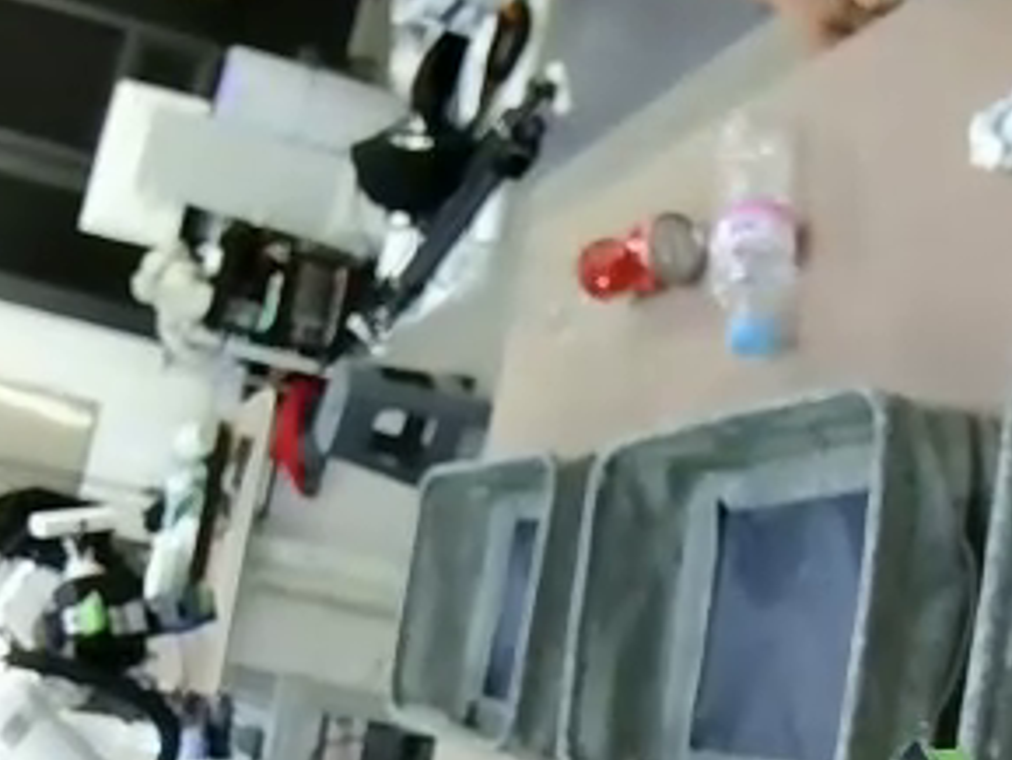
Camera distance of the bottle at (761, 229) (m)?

0.802 meters

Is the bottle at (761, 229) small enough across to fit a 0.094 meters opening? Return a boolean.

true

